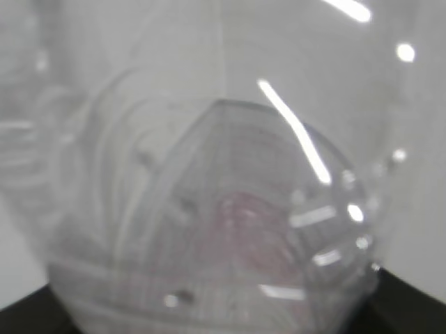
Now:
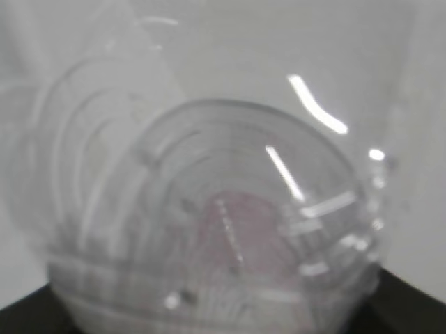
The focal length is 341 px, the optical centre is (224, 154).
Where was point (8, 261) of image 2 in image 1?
out of view
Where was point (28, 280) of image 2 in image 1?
out of view
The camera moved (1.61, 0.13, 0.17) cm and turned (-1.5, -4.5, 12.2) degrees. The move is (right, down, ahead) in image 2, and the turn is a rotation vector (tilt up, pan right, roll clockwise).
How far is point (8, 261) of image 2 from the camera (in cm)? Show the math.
Match in image 1: out of view, so can't triangulate
Depth ≈ 29.0 cm
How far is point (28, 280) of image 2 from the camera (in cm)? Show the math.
Match in image 1: out of view, so can't triangulate
Depth ≈ 30.8 cm
